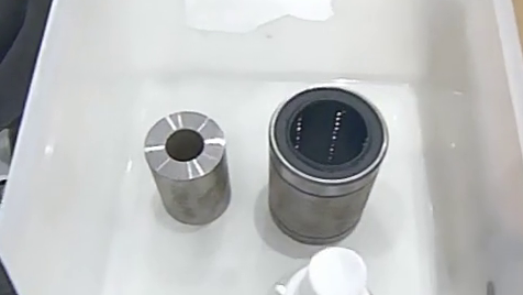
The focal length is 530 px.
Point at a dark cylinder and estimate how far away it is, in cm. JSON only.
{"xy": [326, 135], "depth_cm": 25.6}
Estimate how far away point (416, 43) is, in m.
0.298
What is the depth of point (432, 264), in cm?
27.6
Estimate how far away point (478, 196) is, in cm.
23.5
